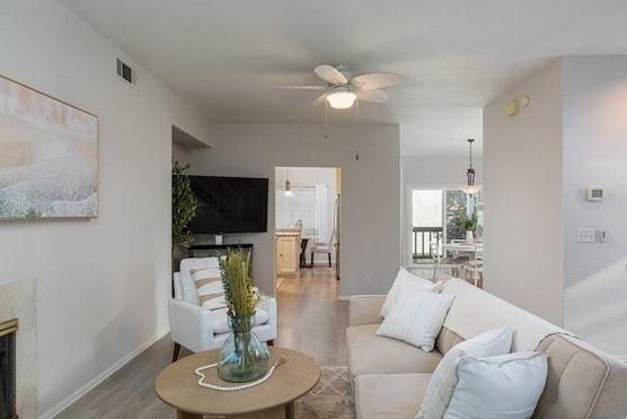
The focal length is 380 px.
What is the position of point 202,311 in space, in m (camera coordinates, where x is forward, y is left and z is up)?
(2.97, 0.86, -0.79)

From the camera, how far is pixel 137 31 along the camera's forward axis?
9.81ft

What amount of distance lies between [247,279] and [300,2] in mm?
1849

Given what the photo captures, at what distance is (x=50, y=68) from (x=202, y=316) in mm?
1949

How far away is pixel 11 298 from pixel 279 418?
1614 mm

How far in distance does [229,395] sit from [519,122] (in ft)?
13.2

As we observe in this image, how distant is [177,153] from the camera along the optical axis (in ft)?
19.0

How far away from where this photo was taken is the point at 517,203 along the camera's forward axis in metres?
4.21

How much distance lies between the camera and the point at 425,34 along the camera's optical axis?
304 cm

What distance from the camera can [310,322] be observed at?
4657 mm

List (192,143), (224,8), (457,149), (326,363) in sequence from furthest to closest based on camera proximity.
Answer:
(457,149), (192,143), (326,363), (224,8)

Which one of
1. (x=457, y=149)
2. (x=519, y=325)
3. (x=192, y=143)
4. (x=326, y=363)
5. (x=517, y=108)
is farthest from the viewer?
(x=457, y=149)

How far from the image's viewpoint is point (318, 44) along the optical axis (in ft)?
10.5

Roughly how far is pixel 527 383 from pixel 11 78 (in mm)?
2857

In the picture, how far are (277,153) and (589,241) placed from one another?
4197 mm

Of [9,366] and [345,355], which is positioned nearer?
[9,366]

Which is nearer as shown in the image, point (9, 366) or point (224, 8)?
point (9, 366)

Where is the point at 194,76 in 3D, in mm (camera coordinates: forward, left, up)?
(3968, 1210, 1351)

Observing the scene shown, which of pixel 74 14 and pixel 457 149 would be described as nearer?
pixel 74 14

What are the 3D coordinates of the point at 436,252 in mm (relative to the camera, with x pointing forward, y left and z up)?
(7058, -2279, -794)

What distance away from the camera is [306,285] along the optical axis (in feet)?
23.9

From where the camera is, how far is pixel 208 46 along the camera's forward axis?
10.7ft

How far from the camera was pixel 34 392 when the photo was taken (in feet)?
7.46
